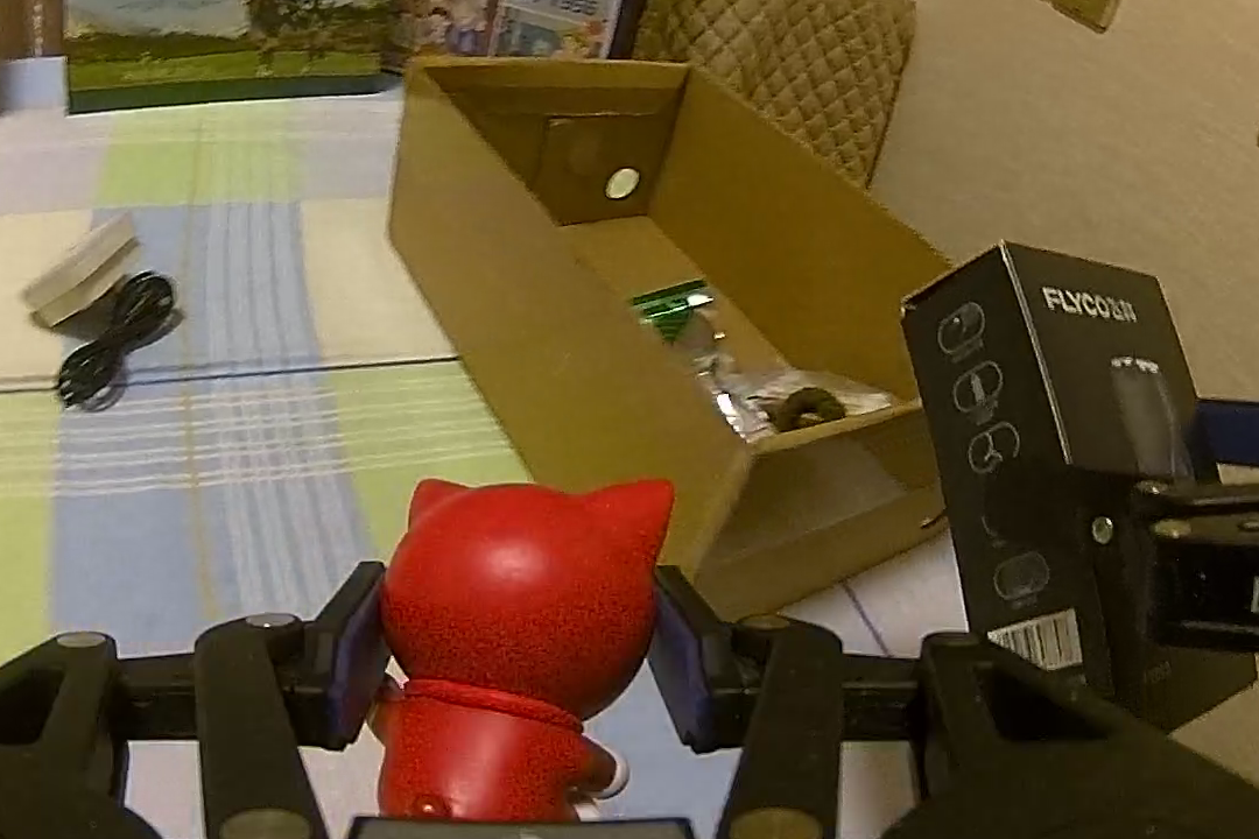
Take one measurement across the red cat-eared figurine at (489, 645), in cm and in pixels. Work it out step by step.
Real size ≈ 3.9 cm
Opposite edges: (389, 637), (642, 658)
Size in the image = √((642 − 389)² + (658 − 637)²) = 254 px
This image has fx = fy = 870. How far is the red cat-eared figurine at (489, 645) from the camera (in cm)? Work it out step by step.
Distance = focal length × real size / size in the image = 870 × 3.9 / 254 = 13.4 cm
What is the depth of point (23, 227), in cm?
49.8
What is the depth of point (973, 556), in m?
0.192
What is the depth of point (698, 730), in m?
0.103
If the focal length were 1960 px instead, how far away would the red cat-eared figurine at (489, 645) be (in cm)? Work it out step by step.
Distance = focal length × real size / size in the image = 1960 × 3.9 / 254 = 30.1 cm
